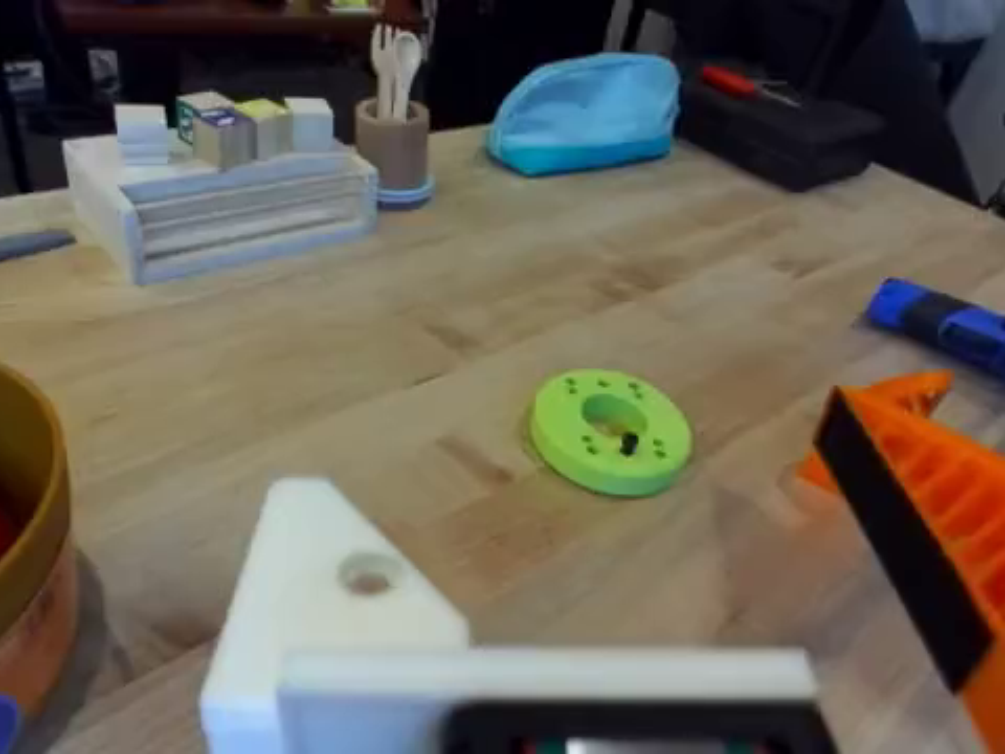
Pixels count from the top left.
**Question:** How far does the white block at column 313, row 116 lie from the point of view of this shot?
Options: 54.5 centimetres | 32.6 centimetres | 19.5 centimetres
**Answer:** 54.5 centimetres

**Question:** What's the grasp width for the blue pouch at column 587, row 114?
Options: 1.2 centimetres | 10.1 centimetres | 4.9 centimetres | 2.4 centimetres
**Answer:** 10.1 centimetres

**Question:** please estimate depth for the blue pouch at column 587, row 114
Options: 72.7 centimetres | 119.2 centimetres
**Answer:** 72.7 centimetres

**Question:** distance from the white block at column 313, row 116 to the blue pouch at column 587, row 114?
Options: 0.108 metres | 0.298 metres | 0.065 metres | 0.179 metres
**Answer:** 0.298 metres

